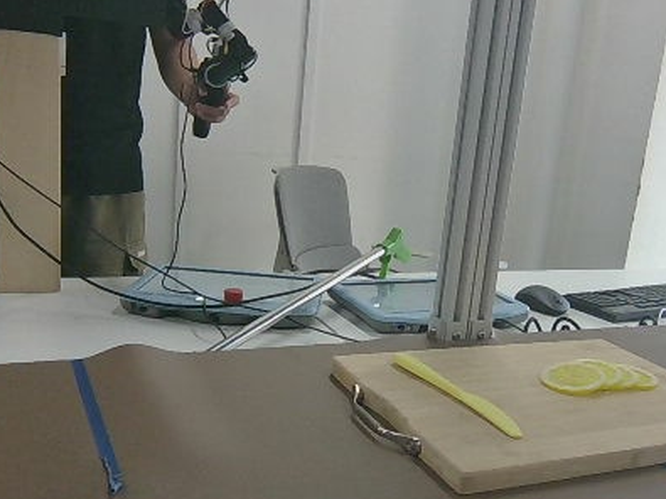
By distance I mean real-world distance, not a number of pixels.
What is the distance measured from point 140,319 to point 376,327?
35.2cm

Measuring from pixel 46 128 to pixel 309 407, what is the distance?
769 millimetres

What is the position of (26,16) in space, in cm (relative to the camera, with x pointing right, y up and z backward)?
(-44.3, 33.8, -118.5)

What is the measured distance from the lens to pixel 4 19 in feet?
3.858

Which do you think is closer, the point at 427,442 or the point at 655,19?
the point at 427,442

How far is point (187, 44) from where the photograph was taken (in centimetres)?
152.5

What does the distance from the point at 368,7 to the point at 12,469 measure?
2.447 meters

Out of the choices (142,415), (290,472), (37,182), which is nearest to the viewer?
(290,472)

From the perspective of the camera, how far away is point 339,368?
2.309 ft

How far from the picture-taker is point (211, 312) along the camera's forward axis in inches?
45.80

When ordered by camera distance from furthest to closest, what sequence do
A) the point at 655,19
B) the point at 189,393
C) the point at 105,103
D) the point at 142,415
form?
the point at 655,19 > the point at 105,103 > the point at 189,393 > the point at 142,415

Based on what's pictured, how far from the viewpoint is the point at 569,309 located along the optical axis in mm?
1440

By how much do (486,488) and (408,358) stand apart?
0.199m

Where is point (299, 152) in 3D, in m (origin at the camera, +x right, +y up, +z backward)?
(-0.115, 0.335, -2.754)

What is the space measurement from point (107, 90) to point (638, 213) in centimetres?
175.0

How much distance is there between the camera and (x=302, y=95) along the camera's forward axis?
2.713 m

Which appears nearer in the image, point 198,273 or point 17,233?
point 17,233

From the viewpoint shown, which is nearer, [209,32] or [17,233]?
[17,233]

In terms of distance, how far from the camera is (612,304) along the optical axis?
4.722 feet

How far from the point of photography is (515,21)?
0.782 meters

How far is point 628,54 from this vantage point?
256.2 cm

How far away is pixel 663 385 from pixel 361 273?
0.803m

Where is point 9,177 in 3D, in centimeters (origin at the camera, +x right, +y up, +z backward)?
(-48.3, 10.6, -121.4)
